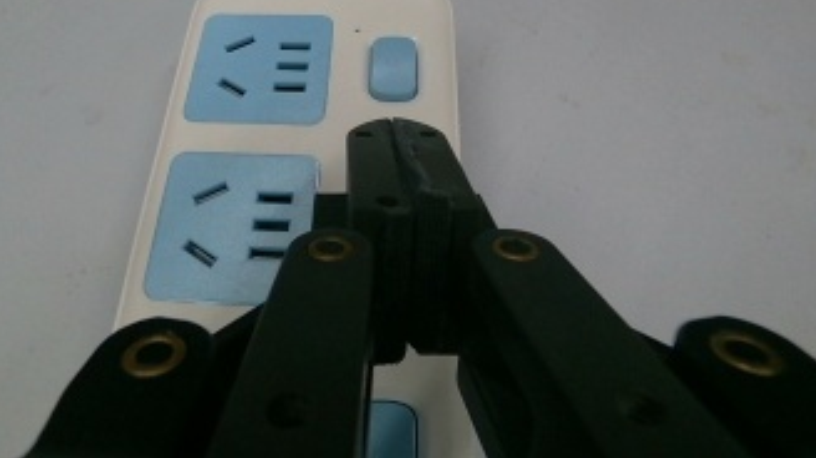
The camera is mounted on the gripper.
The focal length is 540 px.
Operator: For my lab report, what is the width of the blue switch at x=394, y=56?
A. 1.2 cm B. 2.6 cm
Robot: A
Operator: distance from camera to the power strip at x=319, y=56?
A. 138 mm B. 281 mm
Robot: A
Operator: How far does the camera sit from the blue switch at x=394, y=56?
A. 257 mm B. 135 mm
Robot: B
